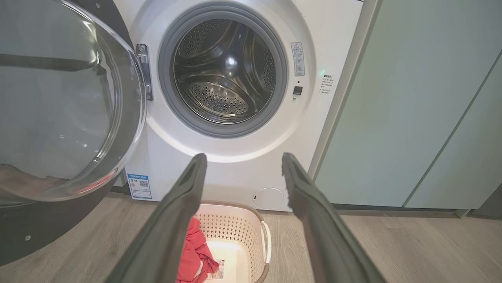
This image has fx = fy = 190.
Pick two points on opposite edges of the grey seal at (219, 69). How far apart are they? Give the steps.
True span ≈ 33.0 cm
Opposite edges: (158, 69), (287, 69)
Span in pixels = 287 - 158 = 129 px
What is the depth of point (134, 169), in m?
0.63
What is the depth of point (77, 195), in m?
0.25
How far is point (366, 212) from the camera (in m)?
0.83
